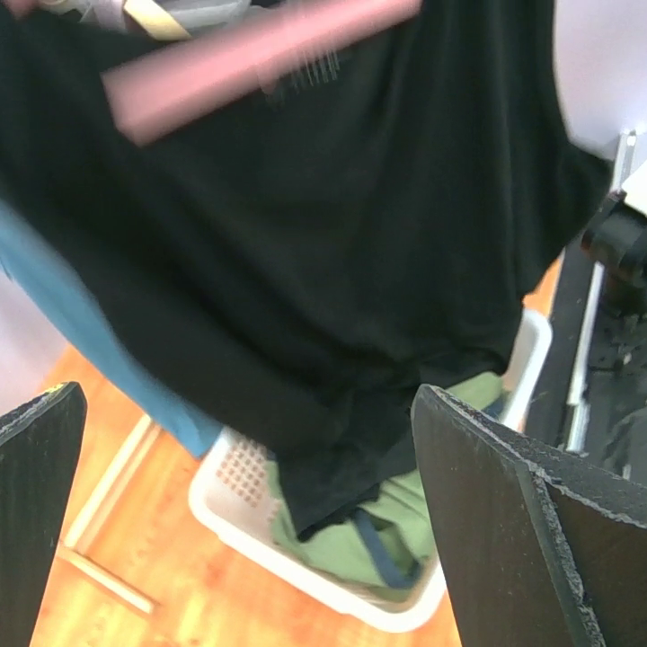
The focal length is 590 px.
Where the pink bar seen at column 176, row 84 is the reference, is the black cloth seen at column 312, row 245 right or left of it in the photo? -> right
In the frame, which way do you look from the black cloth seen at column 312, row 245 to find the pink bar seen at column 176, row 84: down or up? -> up
